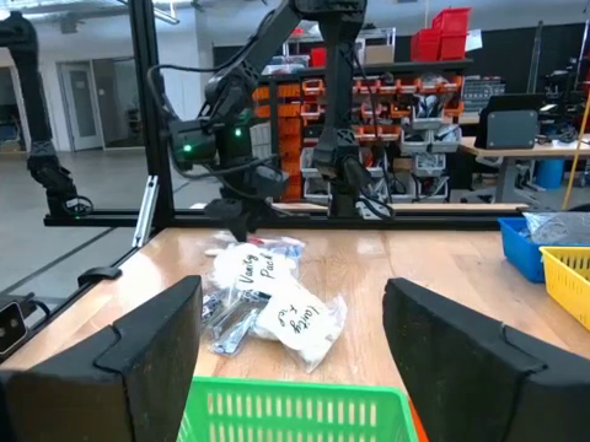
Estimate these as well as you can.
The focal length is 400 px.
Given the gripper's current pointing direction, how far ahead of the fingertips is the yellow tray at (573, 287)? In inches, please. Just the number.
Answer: 10.4
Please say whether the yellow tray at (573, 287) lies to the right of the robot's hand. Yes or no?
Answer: Yes
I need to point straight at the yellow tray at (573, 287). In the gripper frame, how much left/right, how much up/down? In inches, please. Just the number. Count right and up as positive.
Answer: 12.9, -5.9
